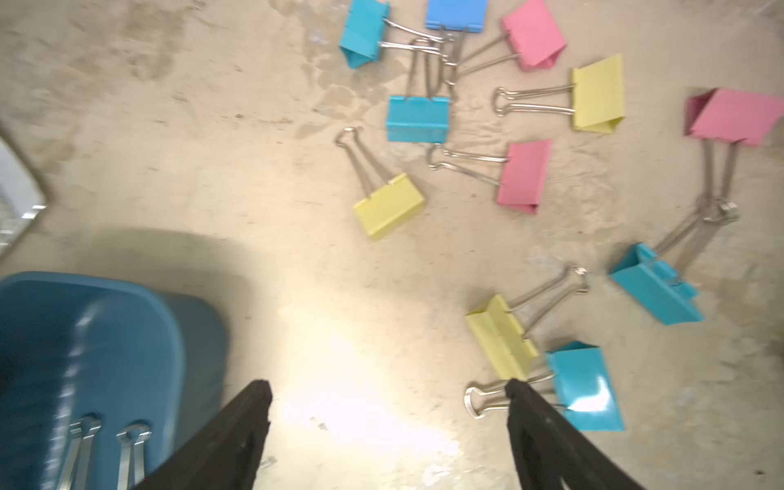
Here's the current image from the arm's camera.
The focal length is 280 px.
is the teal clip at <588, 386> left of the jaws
Nope.
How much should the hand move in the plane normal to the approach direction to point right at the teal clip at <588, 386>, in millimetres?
You'd move 138 mm right and 80 mm down.
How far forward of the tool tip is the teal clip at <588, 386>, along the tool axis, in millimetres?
Looks like 68 mm.
